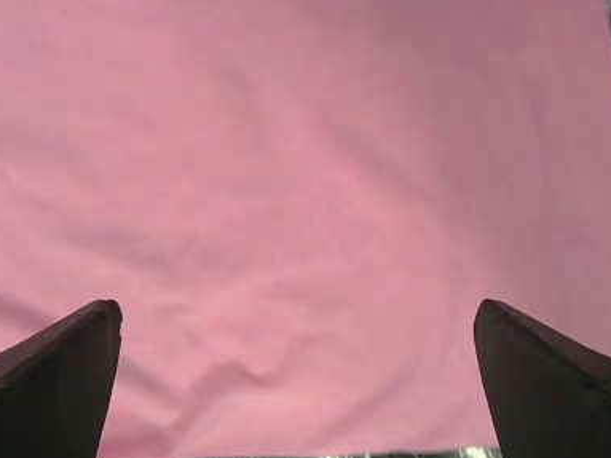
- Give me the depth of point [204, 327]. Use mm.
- about 314 millimeters
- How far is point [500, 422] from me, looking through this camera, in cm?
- about 13.2 centimeters
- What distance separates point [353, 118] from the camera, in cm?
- about 24.1 centimeters
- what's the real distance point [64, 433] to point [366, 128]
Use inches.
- about 6.4 inches
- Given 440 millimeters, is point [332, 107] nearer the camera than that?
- yes
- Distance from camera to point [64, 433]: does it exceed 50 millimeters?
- yes
